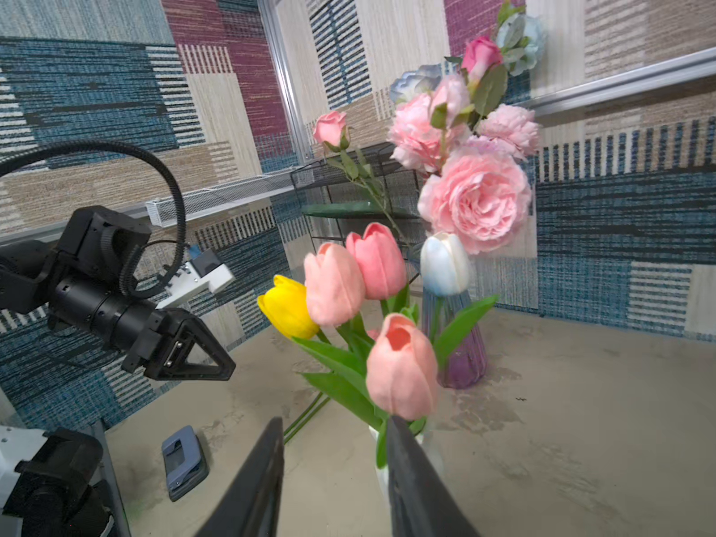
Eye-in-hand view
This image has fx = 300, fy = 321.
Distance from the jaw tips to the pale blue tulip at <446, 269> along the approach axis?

4.8 inches

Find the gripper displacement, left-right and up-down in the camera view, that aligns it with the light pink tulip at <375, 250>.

Right by 0.9 inches / up by 0.6 inches

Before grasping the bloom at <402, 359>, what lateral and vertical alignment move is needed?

Right by 1.0 inches / up by 0.0 inches

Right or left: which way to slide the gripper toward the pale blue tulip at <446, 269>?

Right

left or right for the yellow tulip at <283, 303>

Left

